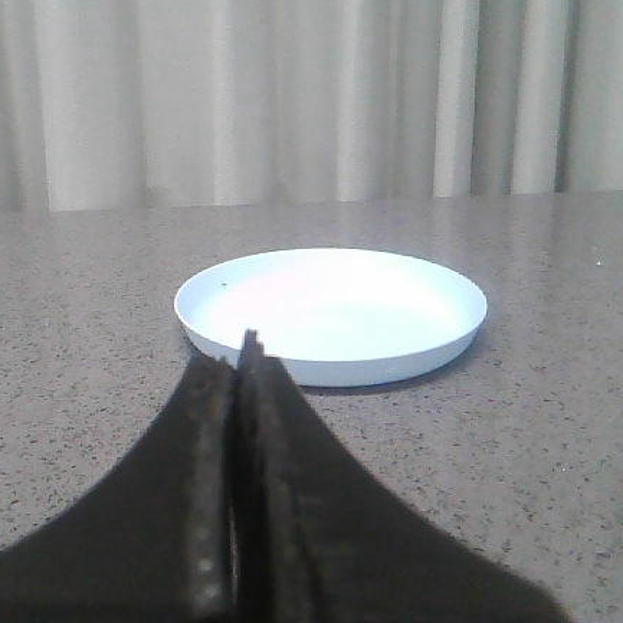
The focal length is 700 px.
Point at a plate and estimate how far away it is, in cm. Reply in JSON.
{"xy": [331, 310], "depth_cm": 45.6}
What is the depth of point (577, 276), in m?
0.502
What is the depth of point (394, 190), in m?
0.773
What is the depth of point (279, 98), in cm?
74.7
